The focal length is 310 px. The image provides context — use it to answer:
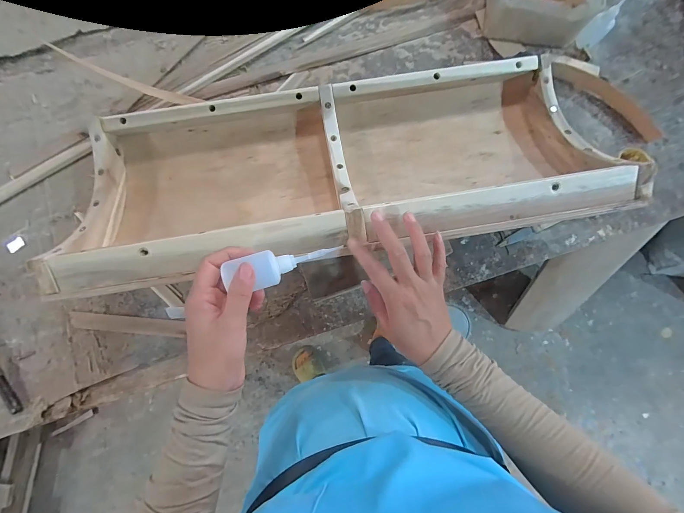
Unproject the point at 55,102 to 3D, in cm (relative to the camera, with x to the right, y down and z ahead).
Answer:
(-49.1, -26.4, 53.0)

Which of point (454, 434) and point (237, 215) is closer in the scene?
point (454, 434)

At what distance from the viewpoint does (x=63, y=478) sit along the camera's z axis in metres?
1.188

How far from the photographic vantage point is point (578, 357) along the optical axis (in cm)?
126.2

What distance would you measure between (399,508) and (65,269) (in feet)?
1.277

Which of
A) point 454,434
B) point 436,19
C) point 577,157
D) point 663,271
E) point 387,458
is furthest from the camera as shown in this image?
point 663,271

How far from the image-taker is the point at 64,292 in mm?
339

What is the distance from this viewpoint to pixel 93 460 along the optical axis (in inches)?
46.04

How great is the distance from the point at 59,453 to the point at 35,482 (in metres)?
0.101

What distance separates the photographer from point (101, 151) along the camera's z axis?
455 millimetres

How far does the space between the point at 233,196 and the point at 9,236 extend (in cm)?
35.7

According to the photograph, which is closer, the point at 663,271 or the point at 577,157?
the point at 577,157

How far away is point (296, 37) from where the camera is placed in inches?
22.01

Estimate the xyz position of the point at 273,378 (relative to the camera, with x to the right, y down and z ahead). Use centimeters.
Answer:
(-27.5, 48.8, 123.7)

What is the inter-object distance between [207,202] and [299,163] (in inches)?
6.08

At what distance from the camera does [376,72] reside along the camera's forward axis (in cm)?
55.4

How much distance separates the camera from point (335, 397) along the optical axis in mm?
327

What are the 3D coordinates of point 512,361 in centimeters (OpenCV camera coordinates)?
(70.2, 43.3, 127.1)

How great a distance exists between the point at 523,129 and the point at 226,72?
1.702ft

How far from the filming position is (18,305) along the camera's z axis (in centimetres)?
47.1

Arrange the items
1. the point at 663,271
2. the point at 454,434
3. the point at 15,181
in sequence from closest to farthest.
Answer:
the point at 454,434 < the point at 15,181 < the point at 663,271

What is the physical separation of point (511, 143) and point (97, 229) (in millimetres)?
631

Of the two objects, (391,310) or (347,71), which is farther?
(347,71)
